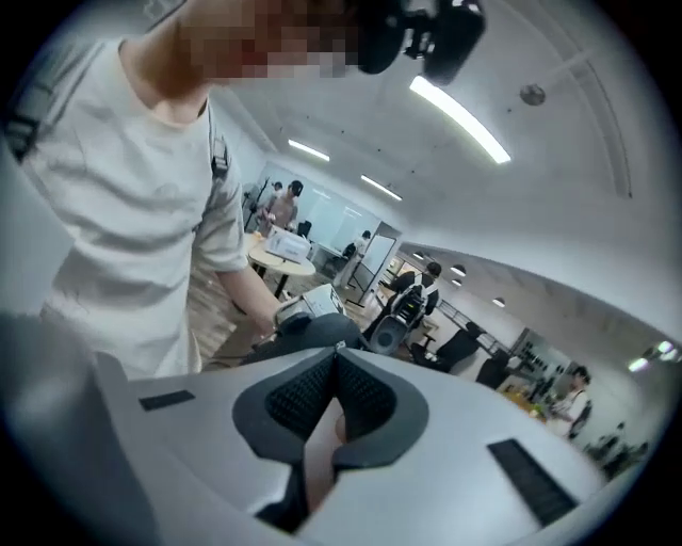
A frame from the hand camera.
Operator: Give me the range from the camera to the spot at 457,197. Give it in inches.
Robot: Looks like 118.6 in.
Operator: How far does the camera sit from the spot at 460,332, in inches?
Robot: Roughly 69.9 in from the viewpoint.
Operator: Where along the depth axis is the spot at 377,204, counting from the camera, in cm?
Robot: It's 499.6 cm away.
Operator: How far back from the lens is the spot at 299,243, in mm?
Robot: It's 1757 mm away.
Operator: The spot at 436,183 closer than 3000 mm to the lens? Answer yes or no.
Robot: No
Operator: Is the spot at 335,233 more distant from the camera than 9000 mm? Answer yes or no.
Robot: No
